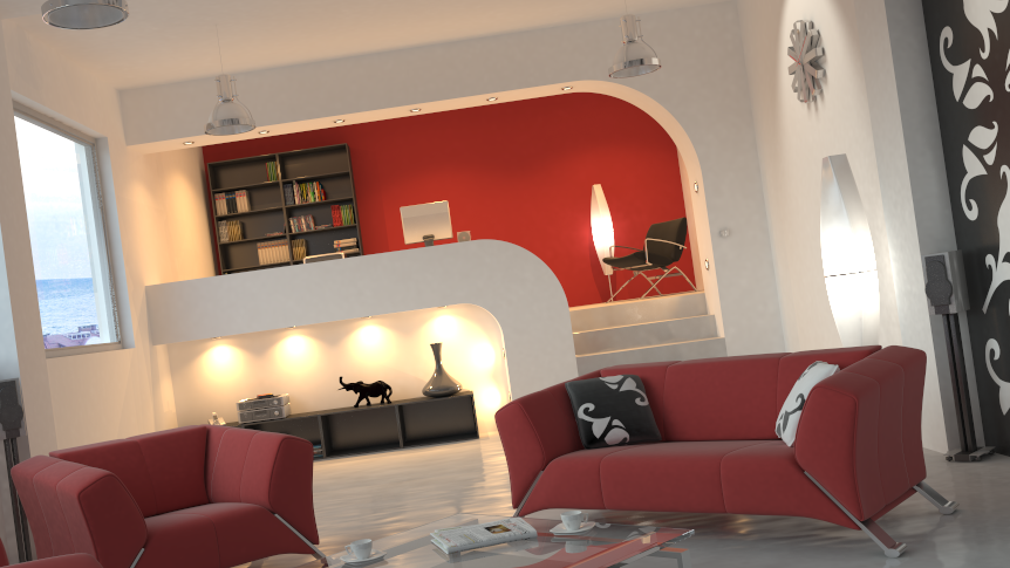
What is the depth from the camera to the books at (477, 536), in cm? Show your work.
Opposite edges: (433, 543), (533, 527)
True size parallel to the image plane ≈ 37.7 cm
Size in the image = √((533 - 433)² + (543 - 527)²) = 101 px
Focal length ≈ 1040 px
Distance = focal length · true size / size in the image = 1040 · 37.7 / 101 = 388.2 cm
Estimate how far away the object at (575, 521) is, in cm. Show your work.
Opposite edges: (551, 528), (596, 524)
True size parallel to the image plane ≈ 16.5 cm
Size in the image = √((596 - 551)² + (528 - 524)²) = 45 px
Distance = focal length · true size / size in the image = 1040 · 16.5 / 45 = 381.3 cm
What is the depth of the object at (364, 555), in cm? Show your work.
Opposite edges: (341, 555), (384, 552)
True size parallel to the image plane ≈ 16.1 cm
Size in the image = √((384 - 341)² + (555 - 552)²) = 43 px
Distance = focal length · true size / size in the image = 1040 · 16.1 / 43 = 389.4 cm
